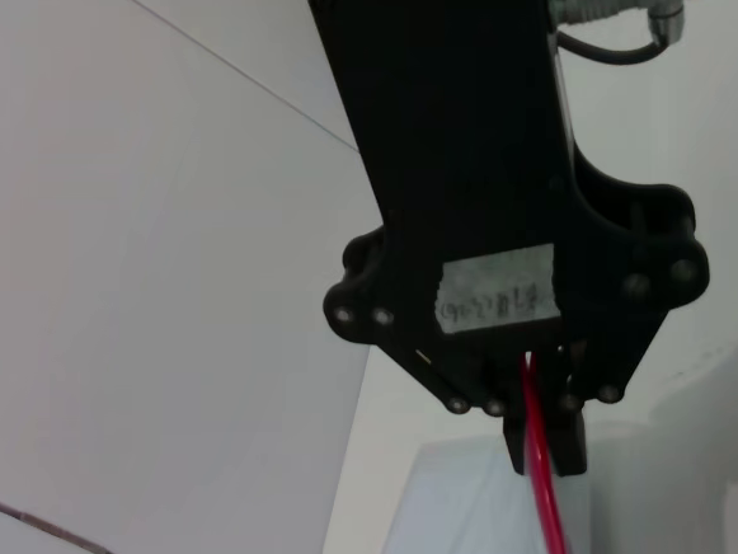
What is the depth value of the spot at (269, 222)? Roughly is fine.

69 centimeters.

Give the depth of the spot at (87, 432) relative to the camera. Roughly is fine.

51 centimeters.

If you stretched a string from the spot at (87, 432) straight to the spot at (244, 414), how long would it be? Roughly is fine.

12 centimeters.

